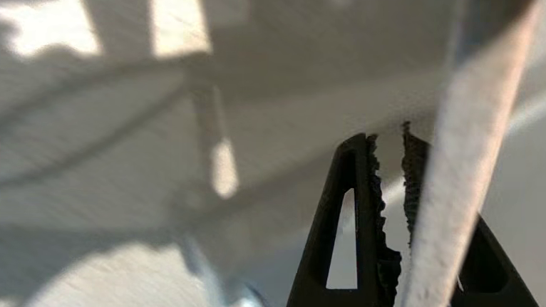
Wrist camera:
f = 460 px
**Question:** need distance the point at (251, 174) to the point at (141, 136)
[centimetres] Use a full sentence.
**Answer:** The actual distance between the point at (251, 174) and the point at (141, 136) is close to 7.6 cm.

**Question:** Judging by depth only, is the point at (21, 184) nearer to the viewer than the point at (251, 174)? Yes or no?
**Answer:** Yes.

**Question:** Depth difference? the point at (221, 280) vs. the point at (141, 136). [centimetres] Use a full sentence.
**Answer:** Relative to the camera, the point at (221, 280) is deeper than the point at (141, 136) by 4.3 cm.

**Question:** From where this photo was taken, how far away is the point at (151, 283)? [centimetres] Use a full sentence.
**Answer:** By my estimate, the point at (151, 283) is 30.1 cm from the camera.

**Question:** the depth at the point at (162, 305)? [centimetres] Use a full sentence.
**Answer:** The camera is separated from the point at (162, 305) by 31.8 cm.

